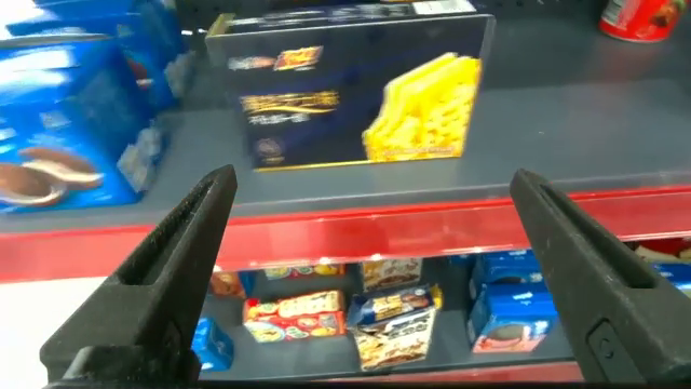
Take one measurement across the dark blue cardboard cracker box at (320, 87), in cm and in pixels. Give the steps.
Actual size ≈ 16.2 cm
Opposite edges: (228, 94), (479, 75)
Size in the image = √((479 - 228)² + (94 - 75)²) = 252 px
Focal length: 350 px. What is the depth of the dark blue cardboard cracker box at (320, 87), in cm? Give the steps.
Distance = focal length · actual size / size in the image = 350 · 16.2 / 252 = 22.5 cm
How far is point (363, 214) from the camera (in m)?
0.25
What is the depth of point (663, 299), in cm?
7.4
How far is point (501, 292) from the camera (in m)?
0.49
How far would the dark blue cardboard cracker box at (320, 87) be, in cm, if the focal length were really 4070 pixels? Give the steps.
Distance = focal length · actual size / size in the image = 4070 · 16.2 / 252 = 261.6 cm
